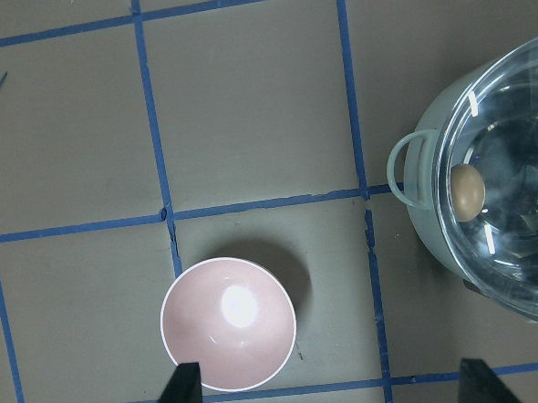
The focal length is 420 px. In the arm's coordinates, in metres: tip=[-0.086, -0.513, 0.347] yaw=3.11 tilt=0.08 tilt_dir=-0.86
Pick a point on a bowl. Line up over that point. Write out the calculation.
Bowl: at (228, 316)
Where the gripper would land: (323, 252)
Offset right in the image ≈ -0.119 m
Offset up in the image ≈ -0.078 m
Image right, in the arm's axes = (cos(yaw), sin(yaw)) = (cos(3.11), sin(3.11)) = (-1.000, 0.032)
Image up, in the arm's axes = (-sin(yaw), cos(yaw)) = (-0.032, -1.000)
Move = offset right · image right + offset up · image up = -0.119 · (-1.000, 0.032) + (-0.078) · (-0.032, -1.000) = (0.121, 0.074) m
Target = tip + move = (-0.086, -0.513) + (0.121, 0.074) = (0.035, -0.439) m
Length of the move = √(0.121² + 0.074²) = 0.142 m
Lined up before the move (within 0.02 m)? 0.142 ≥ 0.02, so no
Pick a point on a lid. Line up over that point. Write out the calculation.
Lid: at (515, 123)
Where the gripper would land: (323, 252)
Offset right in the image ≈ 0.205 m
Offset up in the image ≈ 0.142 m
Image right, in the arm's axes = (cos(yaw), sin(yaw)) = (cos(3.11), sin(3.11)) = (-1.000, 0.032)
Image up, in the arm's axes = (-sin(yaw), cos(yaw)) = (-0.032, -1.000)
Move = offset right · image right + offset up · image up = 0.205 · (-1.000, 0.032) + 0.142 · (-0.032, -1.000) = (-0.210, -0.135) m
Target = tip + move = (-0.086, -0.513) + (-0.210, -0.135) = (-0.296, -0.648) m
Length of the move = √((-0.210)² + (-0.135)²) = 0.250 m
Lined up before the move (within 0.02 m)? 0.250 ≥ 0.02, so no
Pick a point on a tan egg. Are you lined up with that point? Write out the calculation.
Tan egg: at (467, 182)
Where the gripper would land: (323, 252)
Offset right in the image ≈ 0.143 m
Offset up in the image ≈ 0.079 m
Image right, in the arm's axes = (cos(yaw), sin(yaw)) = (cos(3.11), sin(3.11)) = (-1.000, 0.032)
Image up, in the arm's axes = (-sin(yaw), cos(yaw)) = (-0.032, -1.000)
Move = offset right · image right + offset up · image up = 0.143 · (-1.000, 0.032) + 0.079 · (-0.032, -1.000) = (-0.146, -0.074) m
Target = tip + move = (-0.086, -0.513) + (-0.146, -0.074) = (-0.232, -0.587) m
Length of the move = √((-0.146)² + (-0.074)²) = 0.164 m
Lined up (within 0.02 m)? 0.164 ≥ 0.02, so no
